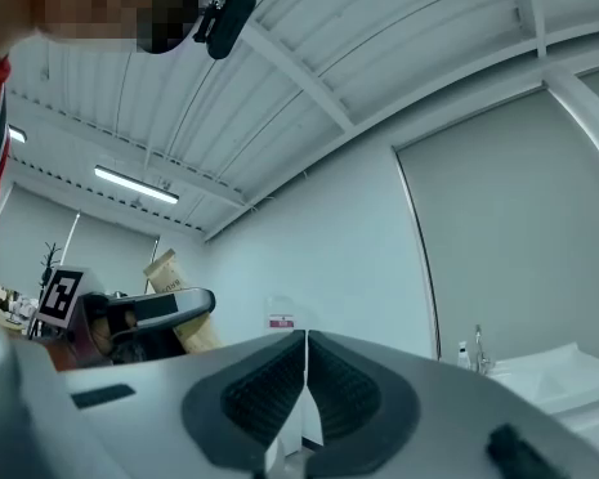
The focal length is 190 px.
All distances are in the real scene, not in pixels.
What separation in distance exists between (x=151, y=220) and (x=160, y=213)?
296mm

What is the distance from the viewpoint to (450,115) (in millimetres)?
1163

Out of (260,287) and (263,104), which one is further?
(260,287)

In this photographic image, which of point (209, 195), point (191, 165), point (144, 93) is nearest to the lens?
point (144, 93)

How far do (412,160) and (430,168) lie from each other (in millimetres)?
186

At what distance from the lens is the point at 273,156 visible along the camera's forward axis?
85.50 inches

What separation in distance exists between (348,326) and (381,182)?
1.138m

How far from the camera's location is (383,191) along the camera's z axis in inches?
55.71

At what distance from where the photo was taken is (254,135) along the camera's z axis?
1899mm

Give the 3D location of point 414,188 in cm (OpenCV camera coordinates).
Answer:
(90.8, -40.2, 137.6)

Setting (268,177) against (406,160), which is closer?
(406,160)

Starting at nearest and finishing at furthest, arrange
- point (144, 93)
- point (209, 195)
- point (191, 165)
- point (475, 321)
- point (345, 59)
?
point (475, 321)
point (345, 59)
point (144, 93)
point (191, 165)
point (209, 195)

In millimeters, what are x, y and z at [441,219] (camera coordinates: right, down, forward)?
(988, -136, 1170)

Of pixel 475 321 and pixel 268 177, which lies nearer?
pixel 475 321

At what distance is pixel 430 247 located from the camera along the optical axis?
1.180m

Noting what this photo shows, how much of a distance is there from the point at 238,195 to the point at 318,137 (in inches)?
59.01

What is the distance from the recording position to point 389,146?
149.6cm

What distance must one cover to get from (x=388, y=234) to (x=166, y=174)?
8.522ft

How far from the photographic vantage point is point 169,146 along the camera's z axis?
6.350 feet

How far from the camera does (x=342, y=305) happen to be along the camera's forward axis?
1.402 metres

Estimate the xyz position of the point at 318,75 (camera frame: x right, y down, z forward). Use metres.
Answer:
(0.153, -1.352, 1.305)

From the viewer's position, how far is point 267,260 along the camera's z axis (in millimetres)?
2264

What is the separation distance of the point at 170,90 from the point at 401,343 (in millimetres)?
2714
